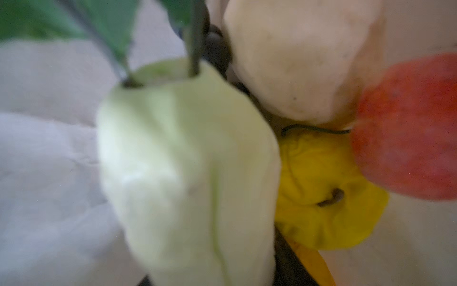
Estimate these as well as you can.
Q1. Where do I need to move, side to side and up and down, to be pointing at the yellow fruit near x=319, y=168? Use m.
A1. 0.045 to the right and 0.042 up

